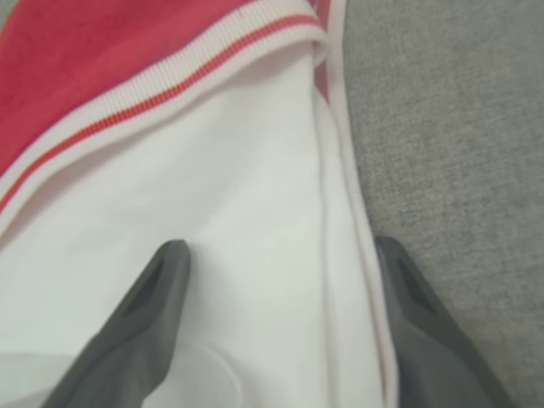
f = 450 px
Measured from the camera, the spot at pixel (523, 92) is 3.9 in away.
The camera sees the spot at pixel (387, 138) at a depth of 4.3 in.
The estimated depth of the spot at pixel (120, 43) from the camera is 4.6 in.
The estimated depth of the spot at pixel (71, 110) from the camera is 4.5 in.
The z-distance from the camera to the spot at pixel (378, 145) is 4.3 in.
